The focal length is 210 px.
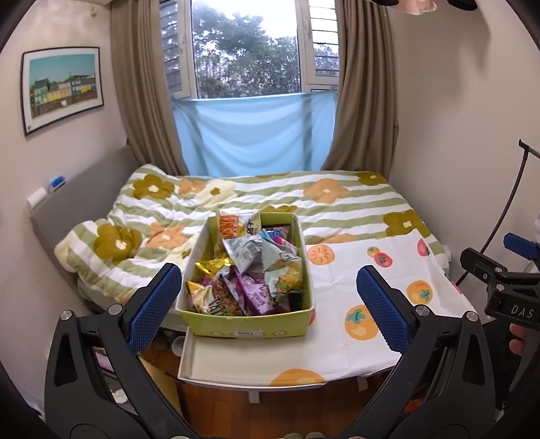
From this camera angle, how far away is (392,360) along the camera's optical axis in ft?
0.926

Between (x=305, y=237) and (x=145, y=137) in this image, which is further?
(x=145, y=137)

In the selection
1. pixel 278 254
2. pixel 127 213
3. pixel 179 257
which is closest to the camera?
pixel 278 254

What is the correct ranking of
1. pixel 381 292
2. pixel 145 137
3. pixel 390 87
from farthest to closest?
pixel 145 137 → pixel 390 87 → pixel 381 292

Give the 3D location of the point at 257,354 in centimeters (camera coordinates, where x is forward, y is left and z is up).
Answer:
(34.3, 2.8, -29.3)

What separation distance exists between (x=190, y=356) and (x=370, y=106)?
1705 mm

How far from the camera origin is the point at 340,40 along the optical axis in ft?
3.481

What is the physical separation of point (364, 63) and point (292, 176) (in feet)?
3.431

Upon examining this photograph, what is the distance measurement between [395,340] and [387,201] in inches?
48.09

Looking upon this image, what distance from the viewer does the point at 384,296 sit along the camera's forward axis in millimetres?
79

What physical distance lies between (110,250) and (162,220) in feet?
1.203

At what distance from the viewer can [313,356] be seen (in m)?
0.327

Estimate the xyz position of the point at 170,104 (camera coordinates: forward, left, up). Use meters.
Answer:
(1.345, 0.793, 0.819)

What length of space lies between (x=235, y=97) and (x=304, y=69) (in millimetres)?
598

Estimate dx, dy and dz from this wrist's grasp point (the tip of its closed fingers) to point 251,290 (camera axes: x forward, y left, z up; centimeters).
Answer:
(25.8, 3.9, -12.7)

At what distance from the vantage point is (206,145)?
64.71 inches

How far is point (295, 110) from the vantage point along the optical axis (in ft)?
4.990

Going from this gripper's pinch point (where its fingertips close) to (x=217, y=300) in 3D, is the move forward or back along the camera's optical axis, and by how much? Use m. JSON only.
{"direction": "forward", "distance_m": 0.194}

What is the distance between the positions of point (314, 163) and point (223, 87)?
100.2 centimetres

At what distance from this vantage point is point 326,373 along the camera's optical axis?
28.7 centimetres

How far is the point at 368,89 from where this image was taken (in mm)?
1223

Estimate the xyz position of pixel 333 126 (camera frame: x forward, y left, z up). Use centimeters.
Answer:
(158.7, -52.0, 69.0)

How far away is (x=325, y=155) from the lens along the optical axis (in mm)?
1715

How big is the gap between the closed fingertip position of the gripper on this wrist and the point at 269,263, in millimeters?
248

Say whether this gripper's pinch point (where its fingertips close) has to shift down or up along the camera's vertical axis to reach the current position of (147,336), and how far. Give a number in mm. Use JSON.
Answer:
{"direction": "down", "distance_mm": 21}

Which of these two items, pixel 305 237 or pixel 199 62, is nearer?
pixel 305 237

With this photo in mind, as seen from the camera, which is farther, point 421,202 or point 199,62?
point 199,62
